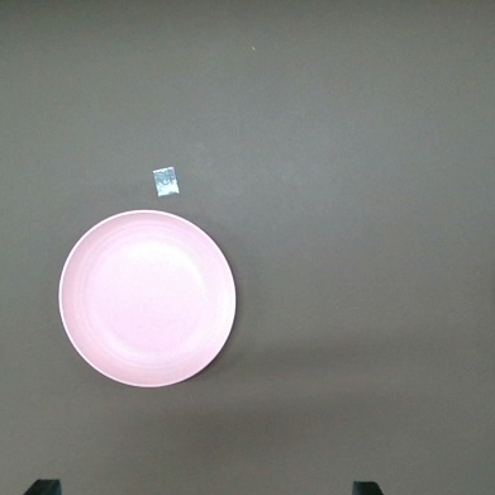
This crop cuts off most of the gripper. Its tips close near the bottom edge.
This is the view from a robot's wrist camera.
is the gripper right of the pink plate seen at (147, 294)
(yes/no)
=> yes
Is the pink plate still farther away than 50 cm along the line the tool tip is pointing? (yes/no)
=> no
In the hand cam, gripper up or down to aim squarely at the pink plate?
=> up
